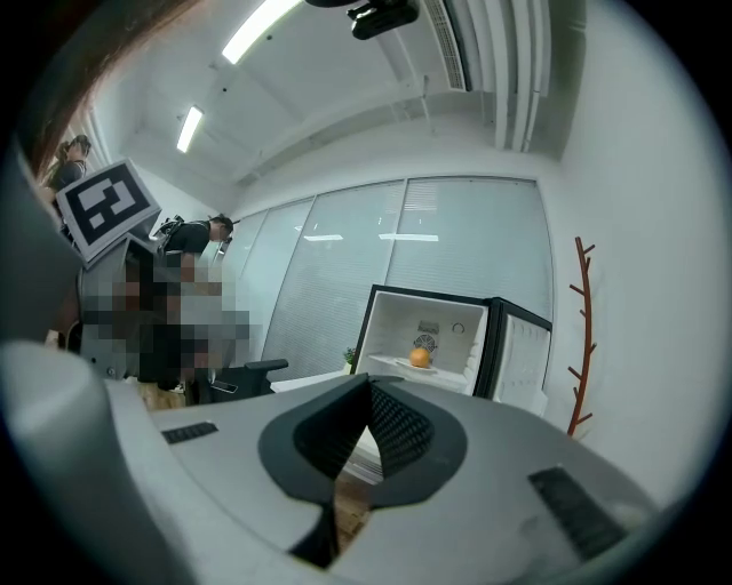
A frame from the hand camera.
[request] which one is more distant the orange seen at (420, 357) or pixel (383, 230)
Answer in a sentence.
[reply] Pixel (383, 230) is further.
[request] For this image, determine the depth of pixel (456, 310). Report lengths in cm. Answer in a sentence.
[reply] I'd estimate 54.4 cm.
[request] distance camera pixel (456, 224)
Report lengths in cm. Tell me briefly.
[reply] 104.3 cm, roughly.
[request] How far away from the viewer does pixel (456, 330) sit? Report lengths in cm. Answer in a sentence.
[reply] The camera is 63.0 cm from pixel (456, 330).
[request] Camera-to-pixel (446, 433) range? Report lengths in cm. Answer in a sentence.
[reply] It's 4.7 cm away.
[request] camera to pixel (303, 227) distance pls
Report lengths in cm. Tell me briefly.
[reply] Roughly 174.3 cm.
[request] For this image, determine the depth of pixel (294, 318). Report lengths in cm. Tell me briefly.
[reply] About 141.9 cm from the camera.
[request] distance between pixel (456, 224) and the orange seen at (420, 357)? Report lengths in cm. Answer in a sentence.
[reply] It's about 94.7 cm.
